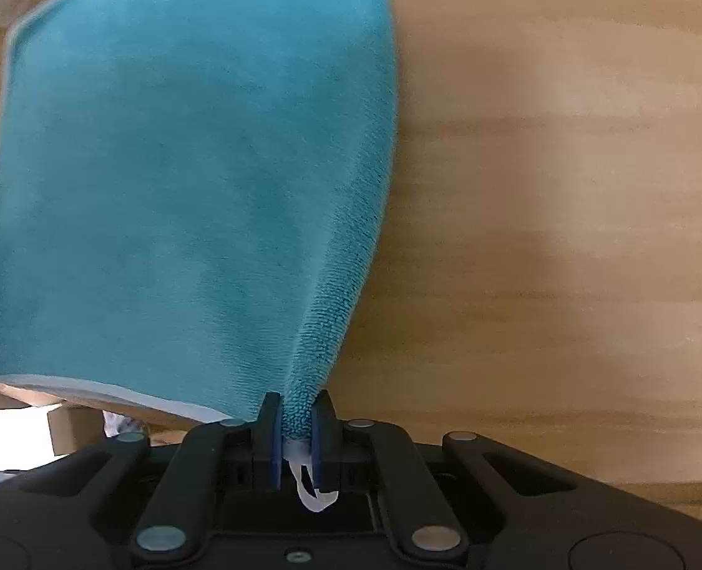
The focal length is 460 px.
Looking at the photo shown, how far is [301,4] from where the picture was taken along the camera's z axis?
0.623 ft

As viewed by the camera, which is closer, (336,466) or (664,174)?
(336,466)

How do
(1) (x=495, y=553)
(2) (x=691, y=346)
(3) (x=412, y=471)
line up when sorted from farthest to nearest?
(2) (x=691, y=346) > (3) (x=412, y=471) > (1) (x=495, y=553)

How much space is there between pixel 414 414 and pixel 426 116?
12.7 centimetres

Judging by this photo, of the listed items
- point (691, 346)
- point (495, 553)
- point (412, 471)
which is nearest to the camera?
point (495, 553)

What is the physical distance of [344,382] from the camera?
7.77 inches

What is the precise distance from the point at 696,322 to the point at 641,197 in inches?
2.18

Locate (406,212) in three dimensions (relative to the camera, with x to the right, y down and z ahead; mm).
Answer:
(23, -30, 193)

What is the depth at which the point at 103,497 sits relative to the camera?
2.35 inches

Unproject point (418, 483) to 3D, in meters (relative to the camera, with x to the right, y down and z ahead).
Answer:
(0.012, 0.033, 0.072)

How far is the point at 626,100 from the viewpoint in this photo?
0.534ft

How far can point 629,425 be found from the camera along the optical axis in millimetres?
157

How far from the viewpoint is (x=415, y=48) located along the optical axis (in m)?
0.194

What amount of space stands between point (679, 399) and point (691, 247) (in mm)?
61

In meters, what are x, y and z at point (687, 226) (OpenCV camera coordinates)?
(0.139, -0.025, 0.153)

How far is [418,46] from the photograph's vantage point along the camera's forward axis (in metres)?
0.194

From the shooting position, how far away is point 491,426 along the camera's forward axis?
176 mm

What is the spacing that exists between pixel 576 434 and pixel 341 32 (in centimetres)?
19.6

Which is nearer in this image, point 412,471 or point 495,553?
point 495,553

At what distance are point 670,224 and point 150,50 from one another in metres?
0.268

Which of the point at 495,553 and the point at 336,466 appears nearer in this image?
the point at 495,553

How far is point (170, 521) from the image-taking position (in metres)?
0.057

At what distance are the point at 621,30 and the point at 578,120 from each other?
0.057m
